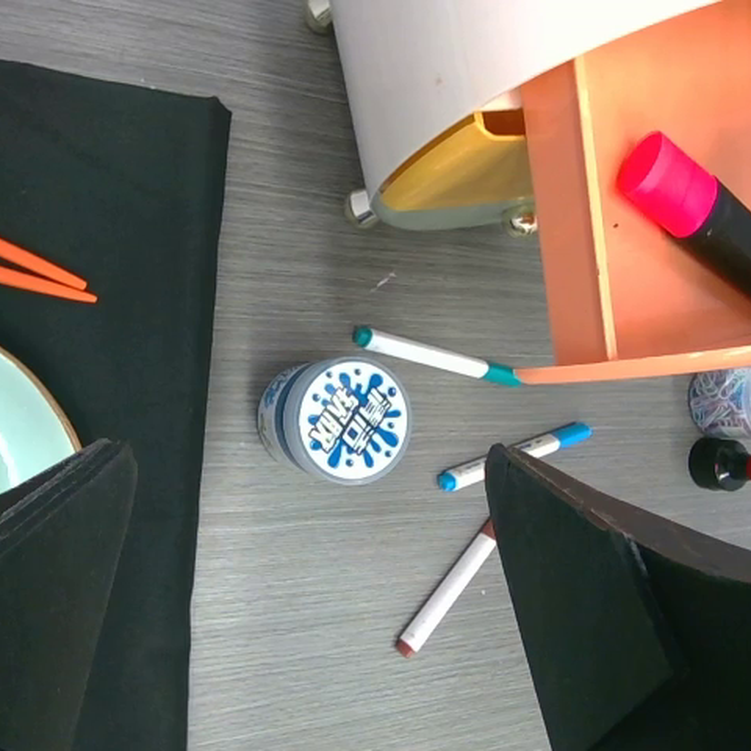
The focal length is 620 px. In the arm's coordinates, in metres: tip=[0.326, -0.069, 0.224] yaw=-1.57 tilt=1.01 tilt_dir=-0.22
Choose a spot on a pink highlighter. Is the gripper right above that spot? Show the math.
Pink highlighter: pixel (673, 191)
Going straight down, the gripper lands at: (188, 444)
Offset right in the image ≈ 0.145 m
Offset up in the image ≈ 0.092 m
Image right, in the arm's axes = (cos(yaw), sin(yaw)) = (cos(-1.57), sin(-1.57)) = (0.001, -1.000)
Image up, in the arm's axes = (-sin(yaw), cos(yaw)) = (1.000, 0.001)
Move = offset right × image right + offset up × image up = 0.145 × (0.001, -1.000) + 0.092 × (1.000, 0.001) = (0.092, -0.145) m
New position = tip + move = (0.326, -0.069) + (0.092, -0.145) = (0.418, -0.214) m
Length of the move = √(0.092² + (-0.145)²) = 0.172 m
Lined up (within 0.02 m)? 0.172 ≥ 0.02, so no
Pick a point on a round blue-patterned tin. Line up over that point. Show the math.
Round blue-patterned tin: pixel (332, 415)
Going straight down, the gripper lands at: (188, 444)
Offset right in the image ≈ 0.061 m
Offset up in the image ≈ 0.014 m
Image right, in the arm's axes = (cos(yaw), sin(yaw)) = (cos(-1.57), sin(-1.57)) = (0.001, -1.000)
Image up, in the arm's axes = (-sin(yaw), cos(yaw)) = (1.000, 0.001)
Move = offset right × image right + offset up × image up = 0.061 × (0.001, -1.000) + 0.014 × (1.000, 0.001) = (0.014, -0.061) m
New position = tip + move = (0.326, -0.069) + (0.014, -0.061) = (0.340, -0.130) m
Length of the move = √(0.014² + (-0.061)²) = 0.063 m
Lined up before the move (within 0.02 m)? 0.063 ≥ 0.02, so no
